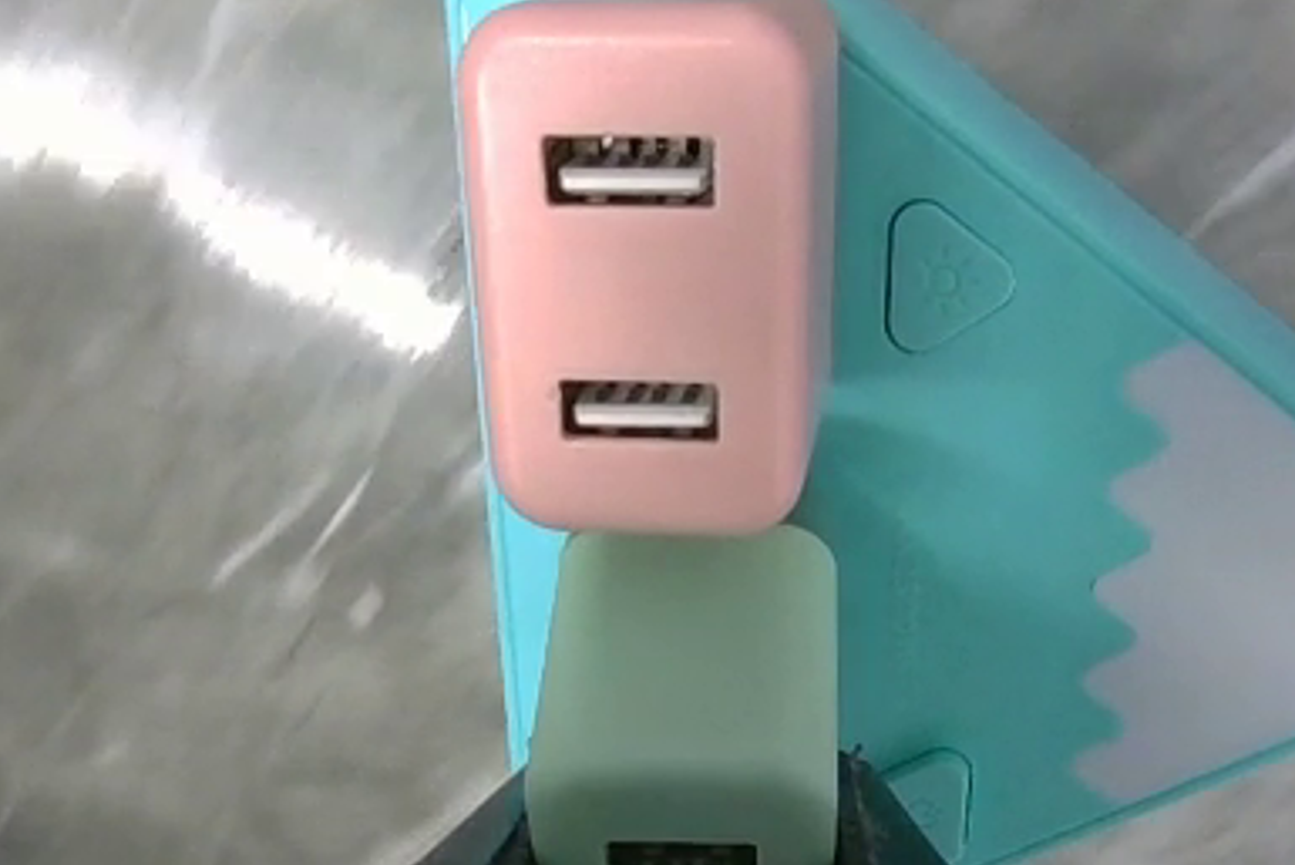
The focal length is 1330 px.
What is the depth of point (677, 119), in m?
0.09
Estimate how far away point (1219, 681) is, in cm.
14.9
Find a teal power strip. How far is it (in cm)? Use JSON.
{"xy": [1141, 546], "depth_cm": 14.3}
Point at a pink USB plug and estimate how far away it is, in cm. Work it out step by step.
Location: (647, 122)
Opposite edges: (472, 257), (829, 257)
Size in pixels = 829 − 472 = 357 px
Real size ≈ 2.7 cm
Depth = focal length × real size ÷ size in pixels = 1330 × 2.7 ÷ 357 = 10.1 cm
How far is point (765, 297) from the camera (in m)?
0.10
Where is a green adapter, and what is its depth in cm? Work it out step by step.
Location: (687, 728)
Opposite edges: (526, 787), (835, 787)
Size in pixels = 835 − 526 = 309 px
Real size ≈ 2.6 cm
Depth = focal length × real size ÷ size in pixels = 1330 × 2.6 ÷ 309 = 11.2 cm
